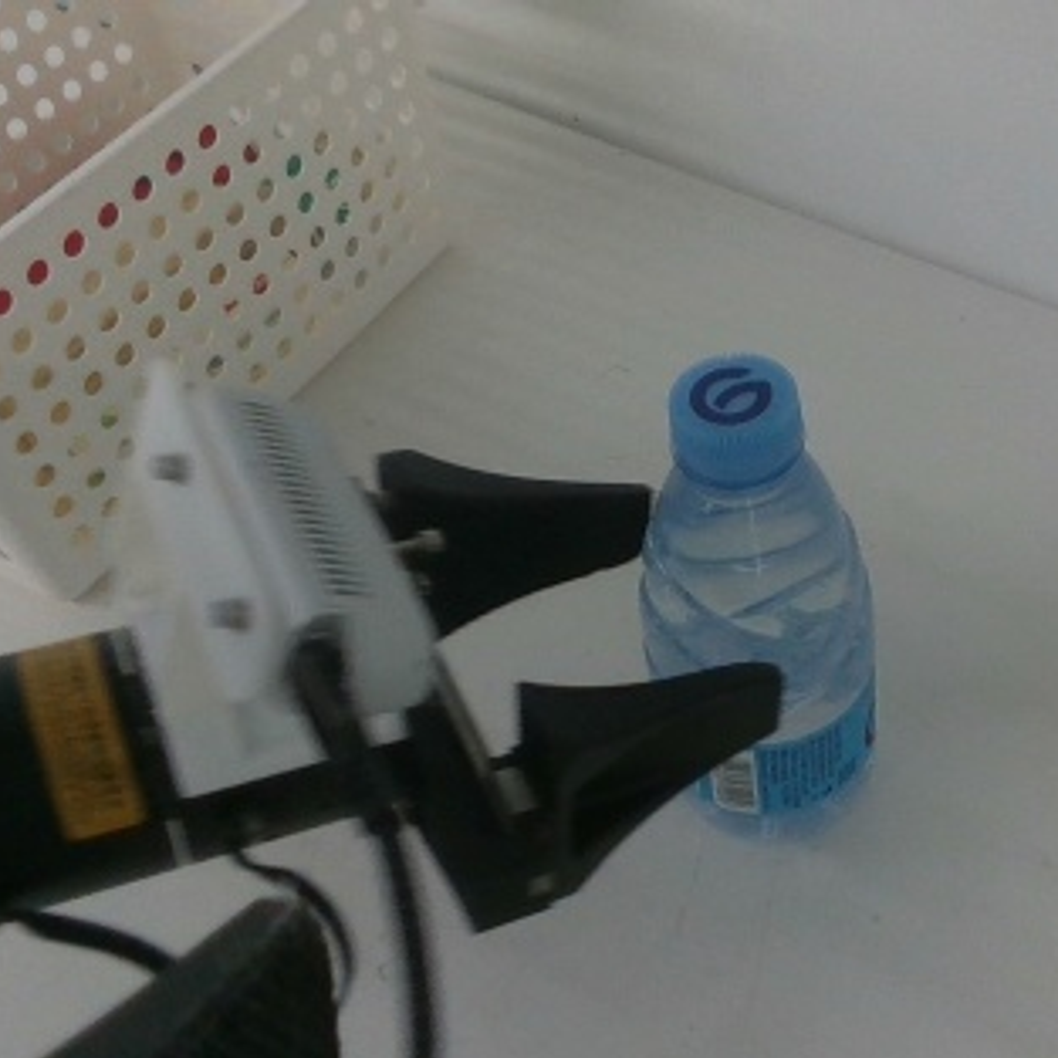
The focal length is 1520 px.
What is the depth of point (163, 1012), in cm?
9.6
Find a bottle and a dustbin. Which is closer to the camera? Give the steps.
Bottle: at (762, 610), depth ~ 38.4 cm
Dustbin: at (42, 272), depth ~ 48.0 cm
Comparison: 38.4 < 48.0
Answer: bottle
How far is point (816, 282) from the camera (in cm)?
63.9
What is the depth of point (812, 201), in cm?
66.1
